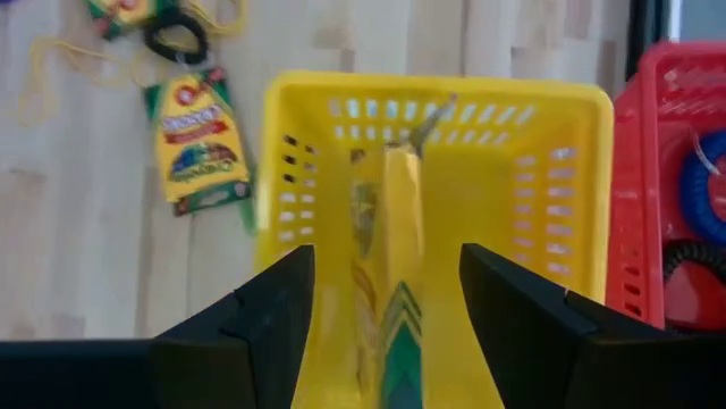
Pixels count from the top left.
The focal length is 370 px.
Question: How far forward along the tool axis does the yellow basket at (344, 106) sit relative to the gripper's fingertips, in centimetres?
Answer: 4.4 cm

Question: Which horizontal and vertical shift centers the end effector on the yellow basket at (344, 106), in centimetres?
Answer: 1.7 cm left, then 4.2 cm up

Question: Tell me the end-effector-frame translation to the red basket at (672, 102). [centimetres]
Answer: 11.6 cm right, then 4.2 cm up, then 5.8 cm forward

